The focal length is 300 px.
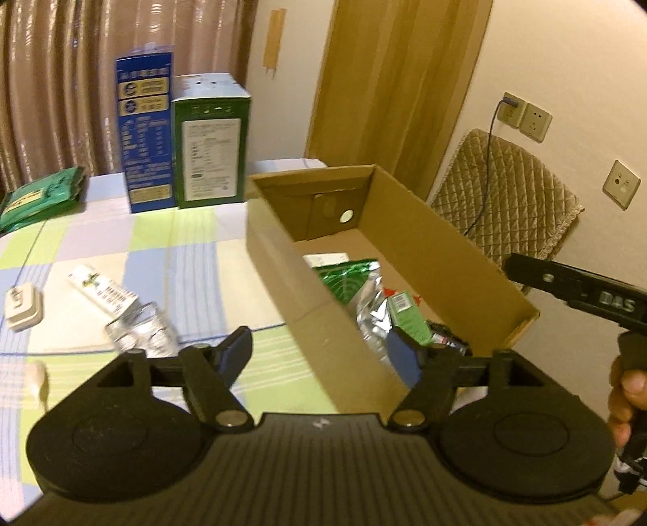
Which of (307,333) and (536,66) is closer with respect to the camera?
(307,333)

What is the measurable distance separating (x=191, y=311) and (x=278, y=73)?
768mm

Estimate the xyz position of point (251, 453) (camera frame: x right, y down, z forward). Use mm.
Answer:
(-14, 38, 48)

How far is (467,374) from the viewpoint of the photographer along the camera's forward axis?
0.082 metres

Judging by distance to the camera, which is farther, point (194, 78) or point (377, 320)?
point (194, 78)

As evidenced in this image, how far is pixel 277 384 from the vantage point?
0.913 feet

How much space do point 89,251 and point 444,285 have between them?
0.506m

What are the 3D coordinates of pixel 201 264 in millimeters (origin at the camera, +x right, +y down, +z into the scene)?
(-162, 7, 380)

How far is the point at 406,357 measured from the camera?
10.6cm

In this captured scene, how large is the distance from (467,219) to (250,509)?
80.7 cm

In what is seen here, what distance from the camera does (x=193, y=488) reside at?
0.037 meters

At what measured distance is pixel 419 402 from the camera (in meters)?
0.065

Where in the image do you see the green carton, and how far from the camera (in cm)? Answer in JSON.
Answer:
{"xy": [409, 320], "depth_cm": 28.7}

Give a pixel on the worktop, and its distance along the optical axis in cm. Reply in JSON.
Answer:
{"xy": [194, 263], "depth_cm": 37.8}

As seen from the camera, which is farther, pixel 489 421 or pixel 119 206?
pixel 119 206

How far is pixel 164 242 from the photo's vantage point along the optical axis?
39.8cm

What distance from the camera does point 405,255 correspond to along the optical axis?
404 mm

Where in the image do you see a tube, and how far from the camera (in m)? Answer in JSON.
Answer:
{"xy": [103, 289], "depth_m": 0.289}

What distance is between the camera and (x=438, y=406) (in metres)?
0.063

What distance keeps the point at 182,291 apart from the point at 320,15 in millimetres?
637
